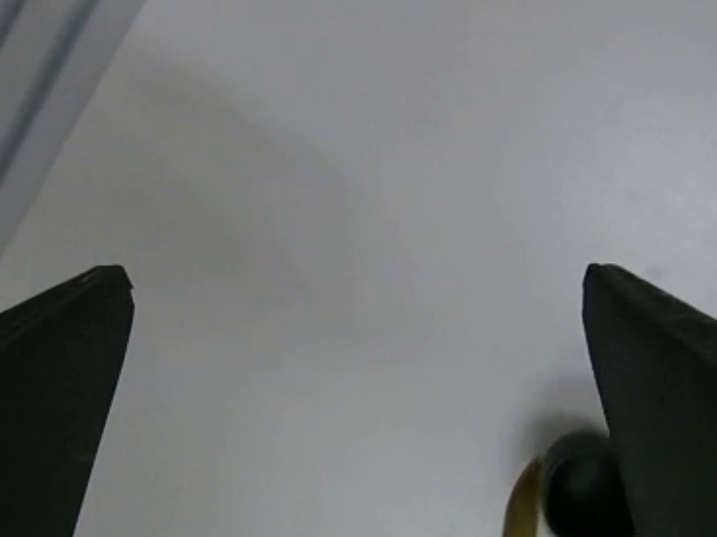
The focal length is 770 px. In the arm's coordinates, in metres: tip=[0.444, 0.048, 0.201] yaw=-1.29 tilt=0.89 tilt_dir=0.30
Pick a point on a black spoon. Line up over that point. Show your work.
Black spoon: at (585, 500)
Where the gripper would land: (379, 233)
Error right in the picture ≈ 0.086 m
Error up in the picture ≈ -0.113 m
Picture right, in the arm's axes = (cos(yaw), sin(yaw)) = (cos(-1.29), sin(-1.29)) = (0.277, -0.961)
Picture up, in the arm's axes = (-sin(yaw), cos(yaw)) = (0.961, 0.277)
Move = error right * picture right + error up * picture up = 0.086 * (0.277, -0.961) + (-0.113) * (0.961, 0.277) = (-0.085, -0.114) m
New position = tip + move = (0.444, 0.048) + (-0.085, -0.114) = (0.359, -0.066) m
Length of the move = sqrt((-0.085)^2 + (-0.114)^2) = 0.142 m
Lined up to begin with (within 0.02 m)? 0.142 >= 0.02, so no
